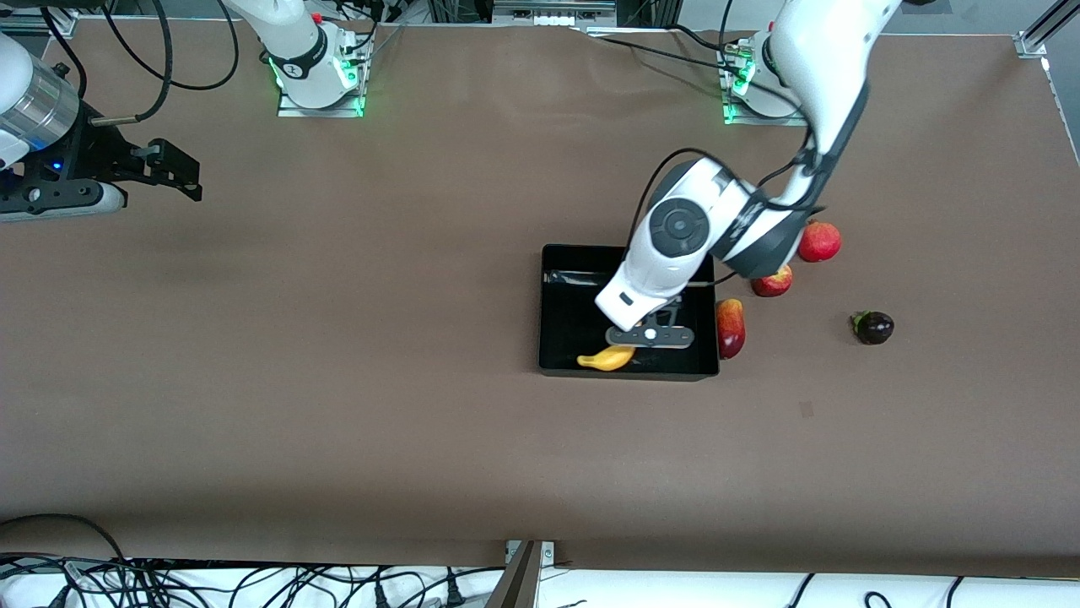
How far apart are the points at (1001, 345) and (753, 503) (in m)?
0.603
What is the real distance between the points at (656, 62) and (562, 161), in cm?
35.4
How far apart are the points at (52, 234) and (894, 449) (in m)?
1.745
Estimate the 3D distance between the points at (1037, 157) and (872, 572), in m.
0.985
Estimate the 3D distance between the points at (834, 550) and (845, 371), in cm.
32.7
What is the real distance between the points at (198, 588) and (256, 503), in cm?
15.8
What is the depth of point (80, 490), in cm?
99.7
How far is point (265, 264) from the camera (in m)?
1.141
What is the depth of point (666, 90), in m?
1.271
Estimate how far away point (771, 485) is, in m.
0.998
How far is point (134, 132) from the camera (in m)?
1.243
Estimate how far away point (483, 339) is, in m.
1.090
